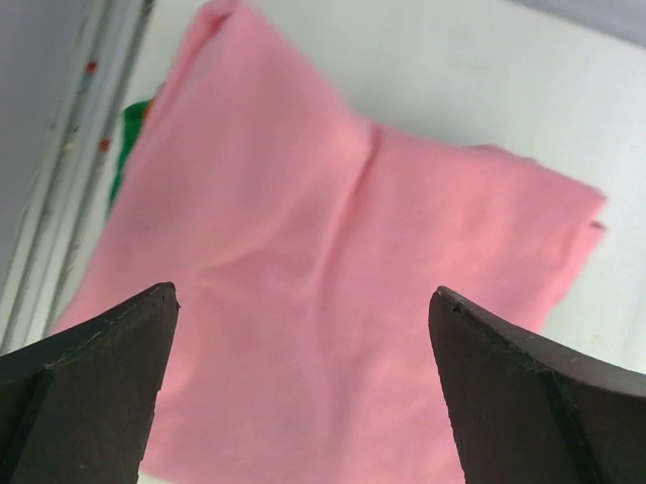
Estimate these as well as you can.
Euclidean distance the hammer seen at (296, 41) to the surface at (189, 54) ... No hammer visible.
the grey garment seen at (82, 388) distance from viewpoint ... No grey garment visible.
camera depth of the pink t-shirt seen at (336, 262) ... 227 mm.
